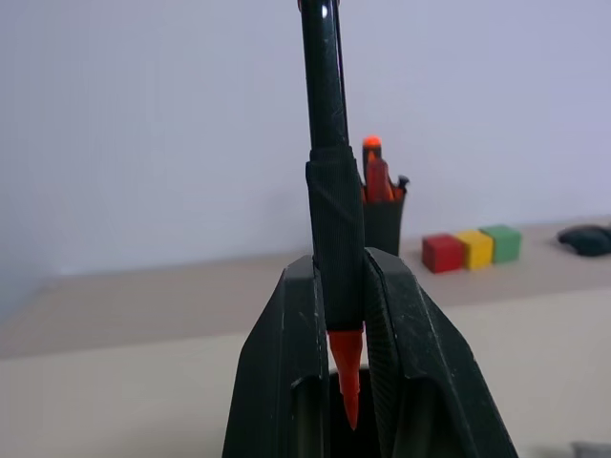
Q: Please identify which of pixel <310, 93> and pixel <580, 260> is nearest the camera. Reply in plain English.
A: Between pixel <580, 260> and pixel <310, 93>, the nearer to the camera turns out to be pixel <310, 93>.
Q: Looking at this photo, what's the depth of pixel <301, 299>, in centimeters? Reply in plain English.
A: The range from the camera to pixel <301, 299> is 7.4 cm.
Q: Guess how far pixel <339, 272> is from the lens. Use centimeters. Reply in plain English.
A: The depth of pixel <339, 272> is 9.2 cm.
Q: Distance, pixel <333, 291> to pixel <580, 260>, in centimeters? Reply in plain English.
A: The distance separating pixel <333, 291> and pixel <580, 260> is roughly 56.1 cm.
